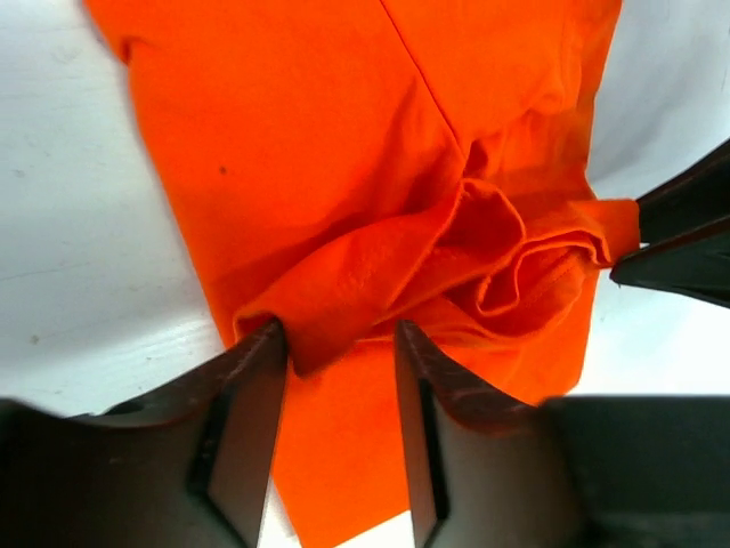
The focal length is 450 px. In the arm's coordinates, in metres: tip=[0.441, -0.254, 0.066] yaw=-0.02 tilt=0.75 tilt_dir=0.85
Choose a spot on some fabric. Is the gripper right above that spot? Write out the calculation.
Fabric: at (371, 162)
Where the gripper would land: (340, 328)
Error right in the picture ≈ 0.029 m
Error up in the picture ≈ 0.051 m
Picture right, in the arm's axes = (cos(yaw), sin(yaw)) = (cos(-0.02), sin(-0.02)) = (1.000, -0.020)
Picture up, in the arm's axes = (-sin(yaw), cos(yaw)) = (0.020, 1.000)
Move = error right × picture right + error up × picture up = 0.029 × (1.000, -0.020) + 0.051 × (0.020, 1.000) = (0.030, 0.050) m
Target = tip + move = (0.441, -0.254) + (0.030, 0.050) = (0.471, -0.204) m
Length of the move = √(0.030² + 0.050²) = 0.058 m
Lined up (within 0.02 m)? 0.058 ≥ 0.02, so no
